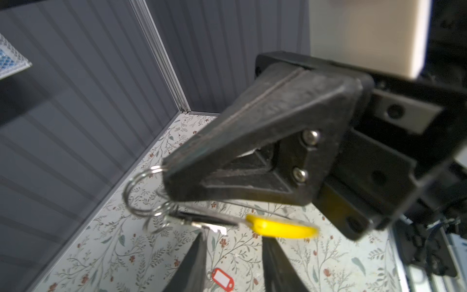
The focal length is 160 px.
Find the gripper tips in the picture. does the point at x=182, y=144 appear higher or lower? higher
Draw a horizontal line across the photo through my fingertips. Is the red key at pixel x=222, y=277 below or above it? below
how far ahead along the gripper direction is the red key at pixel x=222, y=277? 12 cm
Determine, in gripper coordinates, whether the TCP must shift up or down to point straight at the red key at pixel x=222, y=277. down
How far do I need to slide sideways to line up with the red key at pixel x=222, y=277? left 2 cm
